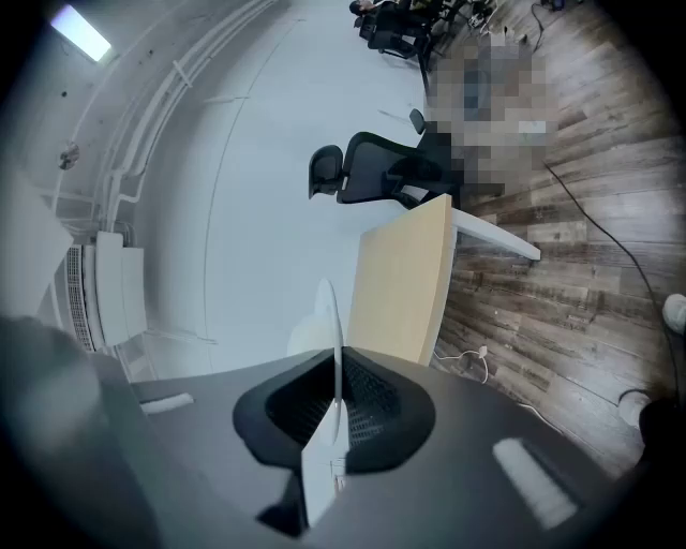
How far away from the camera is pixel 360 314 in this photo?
1.089 m

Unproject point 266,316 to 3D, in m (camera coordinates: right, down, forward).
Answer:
(-0.680, 0.416, 1.365)

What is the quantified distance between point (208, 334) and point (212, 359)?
1.024 ft

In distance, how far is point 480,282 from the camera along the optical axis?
845 millimetres

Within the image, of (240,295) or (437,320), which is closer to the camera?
(437,320)

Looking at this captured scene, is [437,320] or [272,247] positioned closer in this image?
[437,320]

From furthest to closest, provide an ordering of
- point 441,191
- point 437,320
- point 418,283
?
point 441,191, point 418,283, point 437,320

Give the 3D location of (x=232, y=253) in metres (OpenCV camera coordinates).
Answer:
(-0.981, -0.155, 1.293)

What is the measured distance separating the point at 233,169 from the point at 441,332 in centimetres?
232.0

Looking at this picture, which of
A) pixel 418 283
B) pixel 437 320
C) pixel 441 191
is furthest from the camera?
pixel 441 191

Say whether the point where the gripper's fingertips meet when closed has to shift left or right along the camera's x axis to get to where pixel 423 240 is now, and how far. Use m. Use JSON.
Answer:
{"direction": "right", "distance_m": 0.270}

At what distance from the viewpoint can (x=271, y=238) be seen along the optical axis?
4.324ft

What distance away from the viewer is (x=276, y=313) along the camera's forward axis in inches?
53.97

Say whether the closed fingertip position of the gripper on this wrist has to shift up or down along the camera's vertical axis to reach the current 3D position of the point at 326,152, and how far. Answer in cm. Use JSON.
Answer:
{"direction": "up", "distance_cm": 62.0}

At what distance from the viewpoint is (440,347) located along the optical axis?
1089 mm

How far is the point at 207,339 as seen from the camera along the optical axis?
1323mm

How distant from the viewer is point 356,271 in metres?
1.392

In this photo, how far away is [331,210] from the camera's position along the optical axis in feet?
4.416

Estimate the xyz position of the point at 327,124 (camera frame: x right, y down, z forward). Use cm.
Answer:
(-13.8, -142.8, 126.9)

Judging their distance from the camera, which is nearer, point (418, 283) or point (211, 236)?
point (418, 283)

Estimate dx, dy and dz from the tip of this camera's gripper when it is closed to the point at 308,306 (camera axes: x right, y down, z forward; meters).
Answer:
(-0.287, 0.257, 1.285)

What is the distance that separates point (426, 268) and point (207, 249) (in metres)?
1.726

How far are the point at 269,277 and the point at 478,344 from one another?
5.333 feet

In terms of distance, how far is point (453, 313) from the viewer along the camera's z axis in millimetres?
1028

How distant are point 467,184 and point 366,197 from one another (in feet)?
2.653

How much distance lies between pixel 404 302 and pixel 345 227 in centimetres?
96.6

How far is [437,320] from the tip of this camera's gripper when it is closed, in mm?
418
